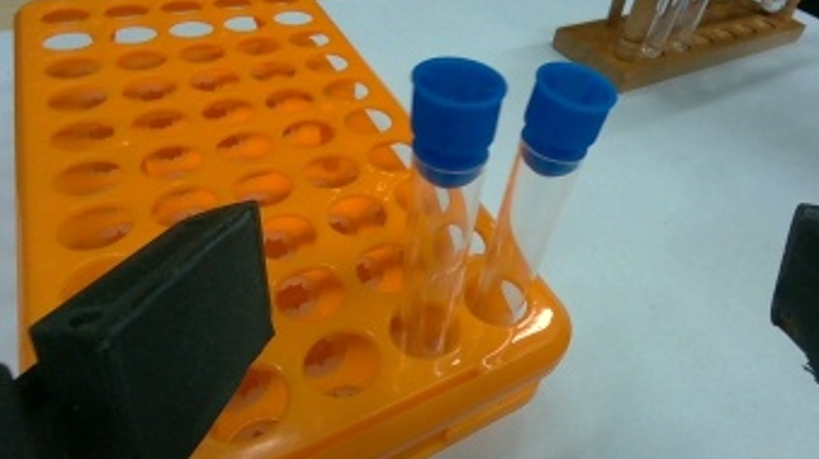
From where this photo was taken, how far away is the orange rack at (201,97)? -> Approximately 19.4 cm.
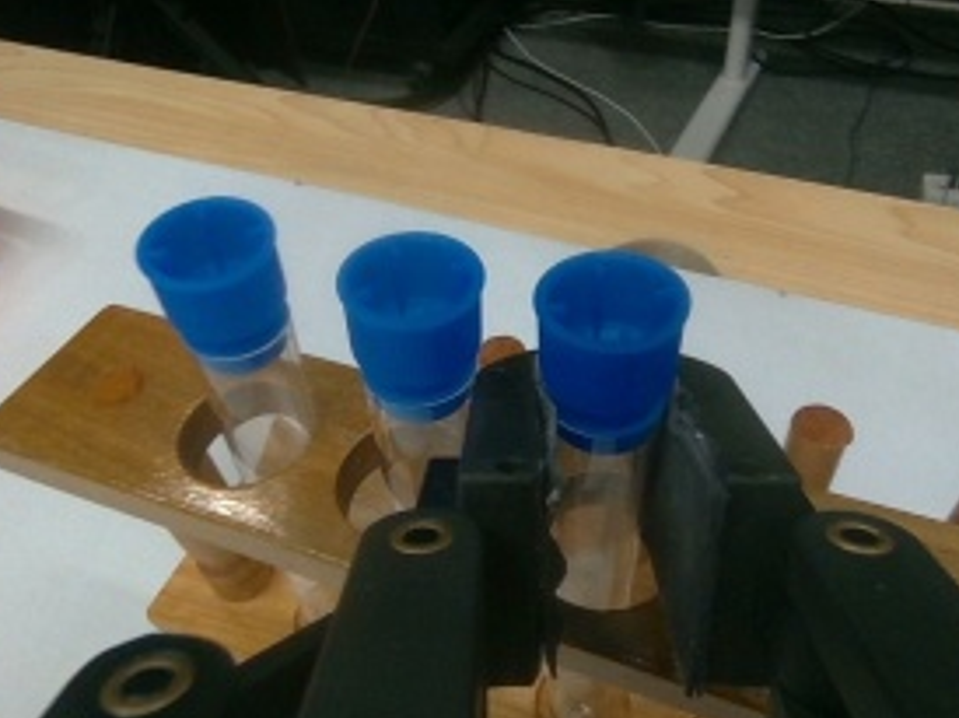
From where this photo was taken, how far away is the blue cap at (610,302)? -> Approximately 7.6 cm.
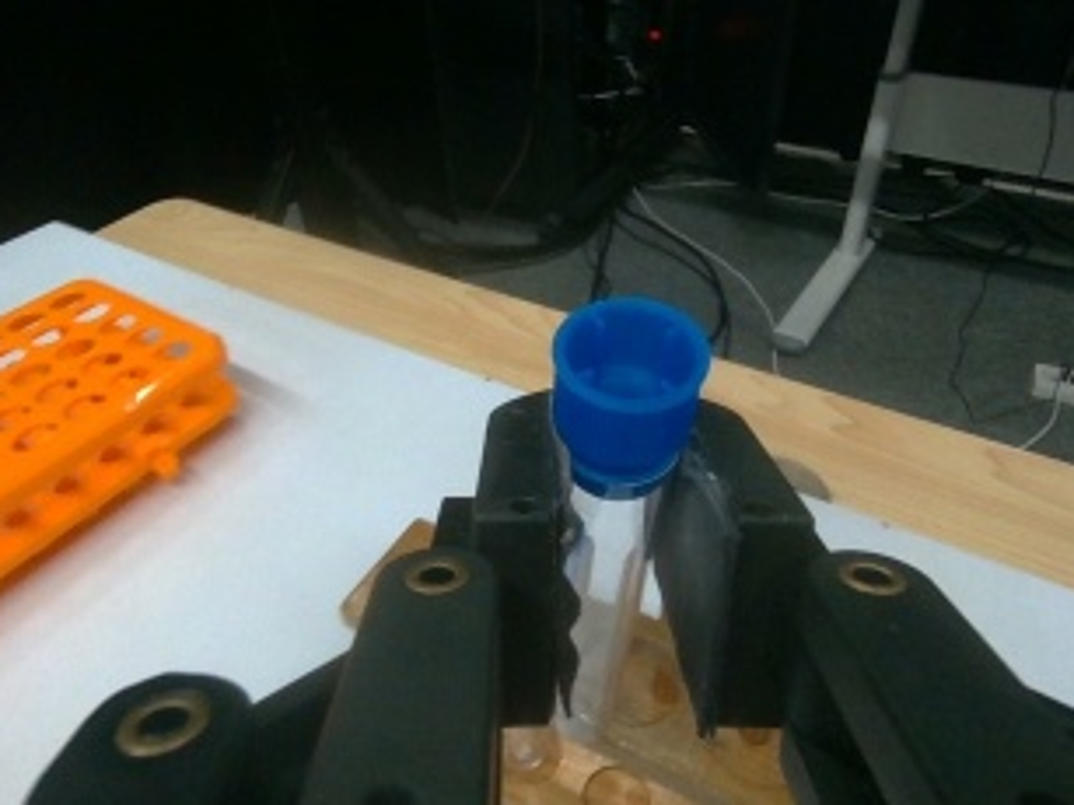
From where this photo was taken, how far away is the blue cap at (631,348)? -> Approximately 8.1 cm.
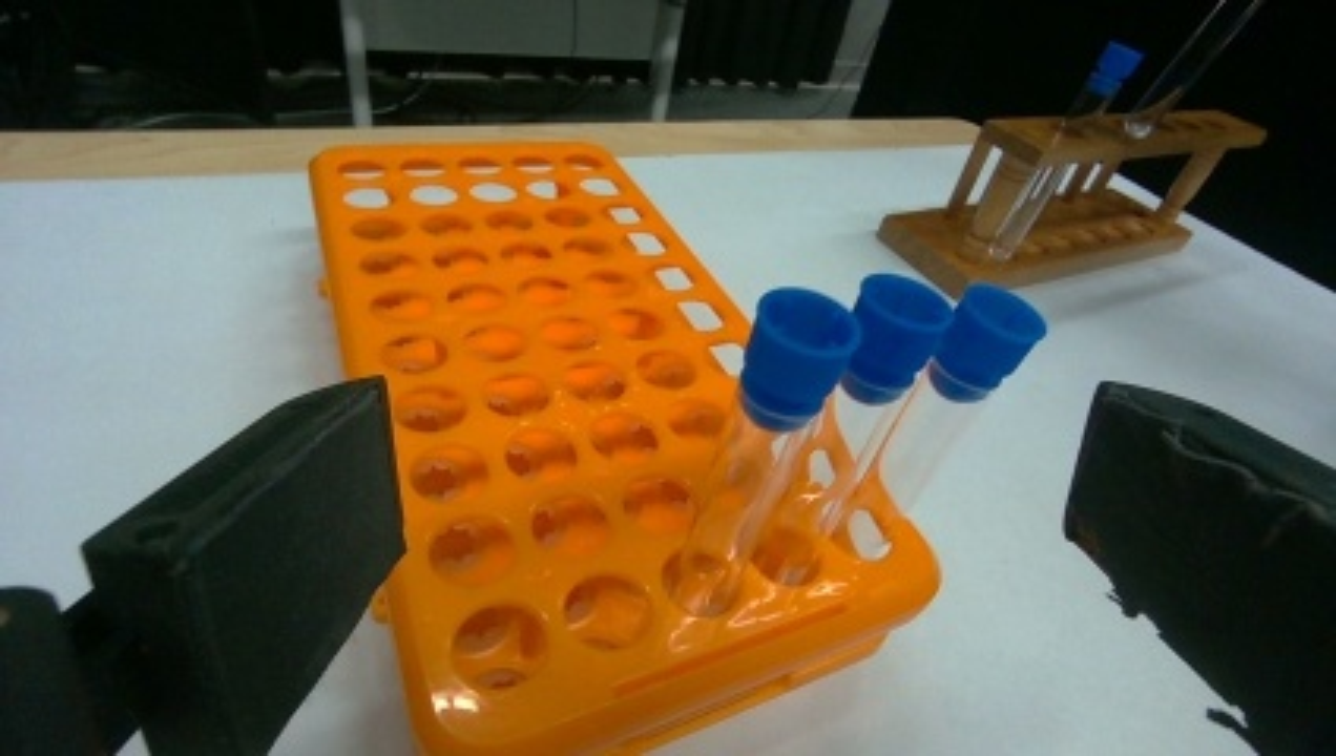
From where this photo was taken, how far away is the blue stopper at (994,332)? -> Approximately 12.4 cm.
